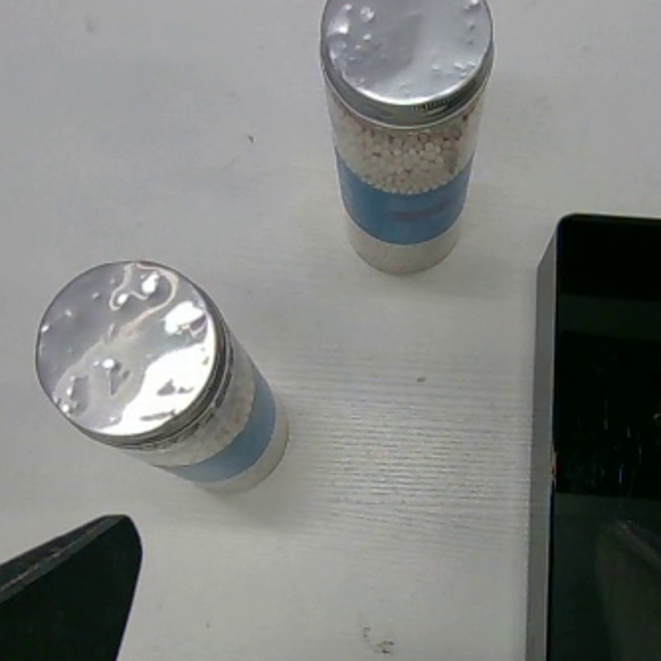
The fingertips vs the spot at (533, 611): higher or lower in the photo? higher
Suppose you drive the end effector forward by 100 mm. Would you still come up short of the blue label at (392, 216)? yep
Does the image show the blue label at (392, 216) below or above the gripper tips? above
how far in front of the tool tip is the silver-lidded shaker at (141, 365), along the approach 84 mm
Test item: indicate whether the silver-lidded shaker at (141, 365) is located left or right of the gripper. left
